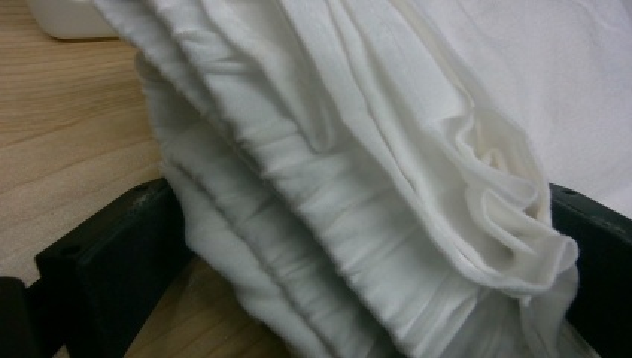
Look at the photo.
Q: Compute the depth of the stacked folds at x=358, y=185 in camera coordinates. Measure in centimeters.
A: The stacked folds at x=358, y=185 sits about 6.8 cm away.
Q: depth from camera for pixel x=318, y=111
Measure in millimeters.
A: Roughly 68 mm.
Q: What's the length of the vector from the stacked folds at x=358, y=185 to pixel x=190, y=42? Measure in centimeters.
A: My estimate is 4.6 cm.
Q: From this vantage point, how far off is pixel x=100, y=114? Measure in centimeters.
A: Looks like 10.1 cm.
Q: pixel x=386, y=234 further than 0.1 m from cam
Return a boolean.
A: False
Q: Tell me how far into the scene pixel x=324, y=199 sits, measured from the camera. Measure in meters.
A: 0.068 m.
